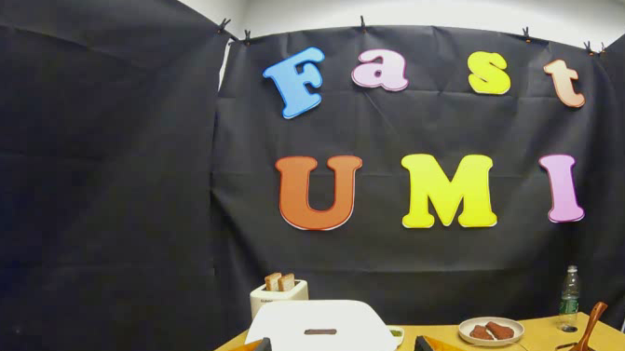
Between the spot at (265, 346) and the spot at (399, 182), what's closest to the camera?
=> the spot at (265, 346)
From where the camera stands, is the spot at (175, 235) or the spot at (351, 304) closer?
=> the spot at (351, 304)
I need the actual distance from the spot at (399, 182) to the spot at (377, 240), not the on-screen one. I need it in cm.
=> approx. 23.6 centimeters
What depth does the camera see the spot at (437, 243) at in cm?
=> approx. 89.2 centimeters
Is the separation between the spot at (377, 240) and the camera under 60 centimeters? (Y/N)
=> N
